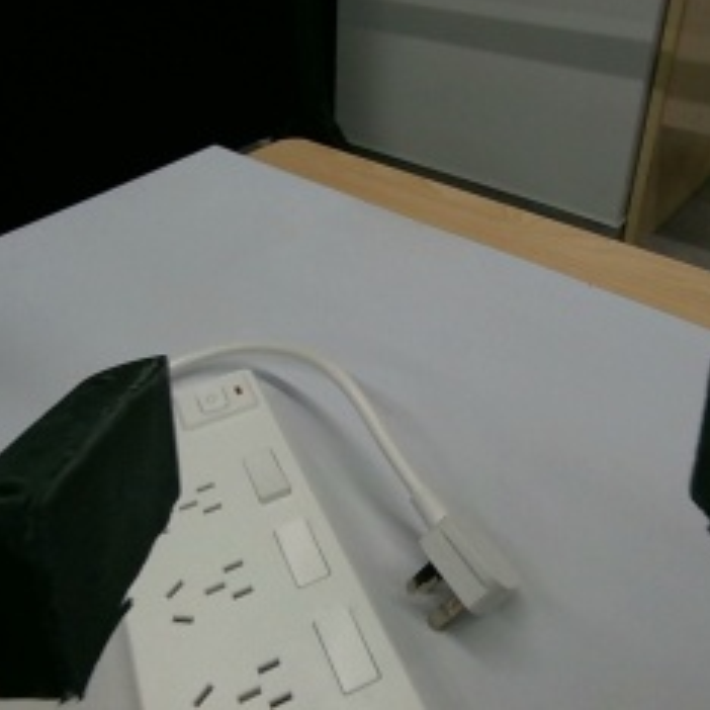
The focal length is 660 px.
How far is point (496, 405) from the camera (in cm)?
35.2
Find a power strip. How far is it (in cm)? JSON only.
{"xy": [253, 626], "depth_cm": 23.8}
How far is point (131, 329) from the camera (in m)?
0.421
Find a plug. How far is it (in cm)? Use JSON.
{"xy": [468, 568], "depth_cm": 24.1}
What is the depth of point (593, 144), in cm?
140.8
